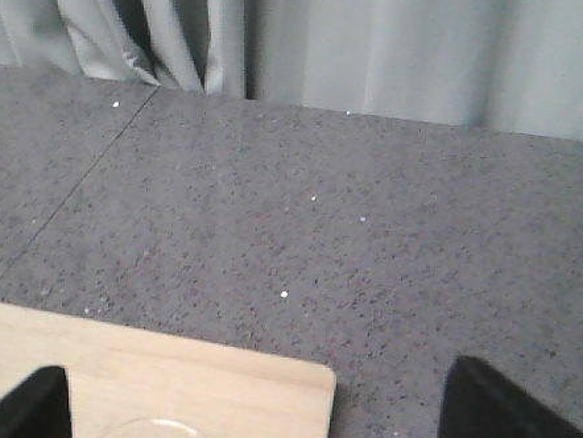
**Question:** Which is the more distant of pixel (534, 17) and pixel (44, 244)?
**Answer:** Pixel (534, 17).

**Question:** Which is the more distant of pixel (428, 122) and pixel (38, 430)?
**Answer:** Pixel (428, 122).

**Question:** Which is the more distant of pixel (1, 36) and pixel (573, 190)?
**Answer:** Pixel (1, 36).

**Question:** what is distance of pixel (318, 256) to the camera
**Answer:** Approx. 43.6 centimeters.

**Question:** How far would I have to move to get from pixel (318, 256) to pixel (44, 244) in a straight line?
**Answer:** Approx. 18.4 centimeters.

